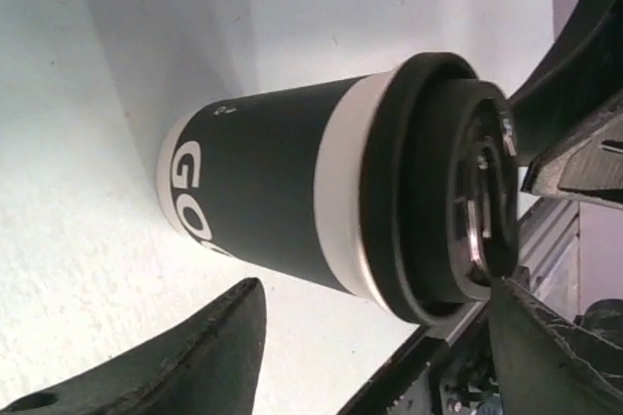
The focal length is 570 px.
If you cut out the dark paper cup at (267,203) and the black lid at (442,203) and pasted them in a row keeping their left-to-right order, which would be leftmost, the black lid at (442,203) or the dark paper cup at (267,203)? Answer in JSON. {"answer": "the dark paper cup"}
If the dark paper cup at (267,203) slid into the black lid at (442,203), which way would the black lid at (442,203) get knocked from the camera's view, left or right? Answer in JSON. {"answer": "right"}
